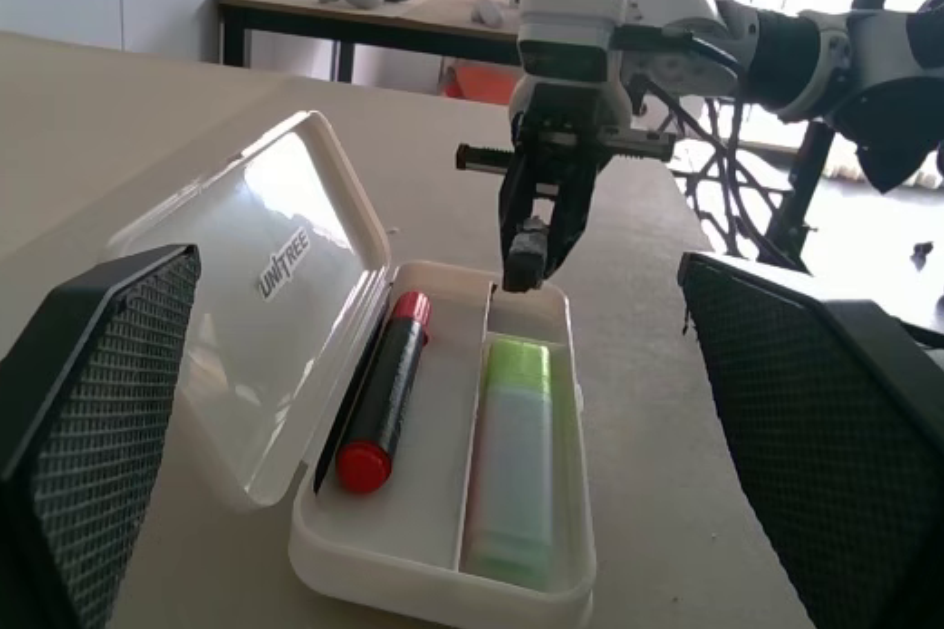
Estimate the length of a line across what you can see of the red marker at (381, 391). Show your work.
Real size: about 1.7 cm
Edges: (363, 386), (407, 398)
Size in pixels = sqrt((407 - 363)^2 + (398 - 386)^2) = 46 px
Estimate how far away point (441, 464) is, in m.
0.25
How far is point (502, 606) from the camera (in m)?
0.18
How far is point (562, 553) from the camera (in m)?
0.21
